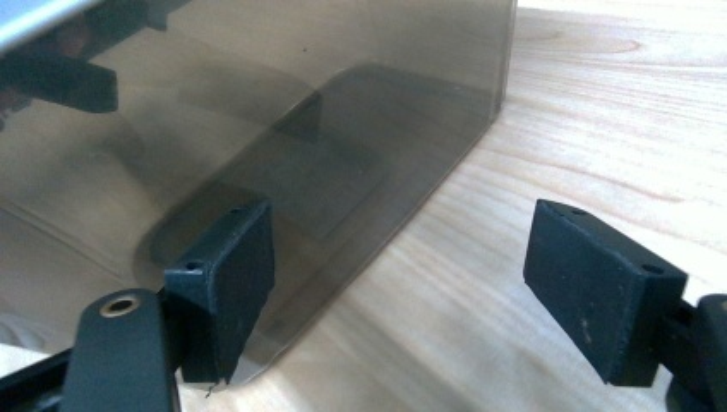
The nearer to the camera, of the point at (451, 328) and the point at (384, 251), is the point at (451, 328).
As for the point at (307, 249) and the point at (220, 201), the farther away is the point at (307, 249).
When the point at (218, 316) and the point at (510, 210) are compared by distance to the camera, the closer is the point at (218, 316).
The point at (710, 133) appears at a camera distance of 14.9 cm.
